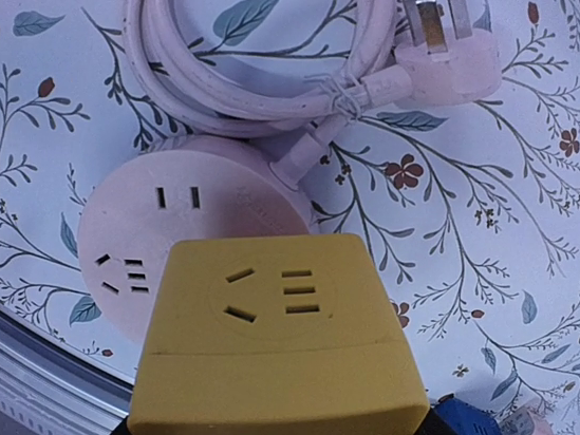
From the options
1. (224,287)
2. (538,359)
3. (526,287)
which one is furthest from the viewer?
(538,359)

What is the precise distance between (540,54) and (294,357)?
0.155 metres

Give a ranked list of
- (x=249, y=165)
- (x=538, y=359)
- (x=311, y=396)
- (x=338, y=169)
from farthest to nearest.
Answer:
1. (x=538, y=359)
2. (x=338, y=169)
3. (x=249, y=165)
4. (x=311, y=396)

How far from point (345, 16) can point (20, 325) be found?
0.263 meters

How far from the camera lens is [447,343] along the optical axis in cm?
18.0

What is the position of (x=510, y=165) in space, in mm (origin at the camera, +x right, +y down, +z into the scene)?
(99, -23, 140)

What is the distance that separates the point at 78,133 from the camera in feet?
0.460

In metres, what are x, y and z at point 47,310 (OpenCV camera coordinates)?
(-0.149, 0.058, 0.182)

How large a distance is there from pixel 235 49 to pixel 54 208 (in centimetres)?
11.8

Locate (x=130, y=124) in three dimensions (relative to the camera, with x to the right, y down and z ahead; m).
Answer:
(-0.067, -0.039, 0.139)

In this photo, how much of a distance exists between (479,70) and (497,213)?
0.078 metres

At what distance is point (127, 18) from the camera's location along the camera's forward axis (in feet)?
0.395

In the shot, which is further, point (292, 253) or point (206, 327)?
point (292, 253)

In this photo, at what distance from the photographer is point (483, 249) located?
157 millimetres

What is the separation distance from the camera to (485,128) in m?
0.135

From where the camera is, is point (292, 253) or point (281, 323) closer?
point (281, 323)

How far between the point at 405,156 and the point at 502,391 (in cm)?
18.3

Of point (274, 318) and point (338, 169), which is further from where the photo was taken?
point (338, 169)

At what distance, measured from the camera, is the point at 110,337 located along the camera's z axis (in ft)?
0.611

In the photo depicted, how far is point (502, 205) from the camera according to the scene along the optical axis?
0.148 m

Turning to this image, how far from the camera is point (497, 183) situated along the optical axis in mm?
144

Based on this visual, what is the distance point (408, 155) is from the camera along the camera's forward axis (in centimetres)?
14.1

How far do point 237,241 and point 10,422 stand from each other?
369mm
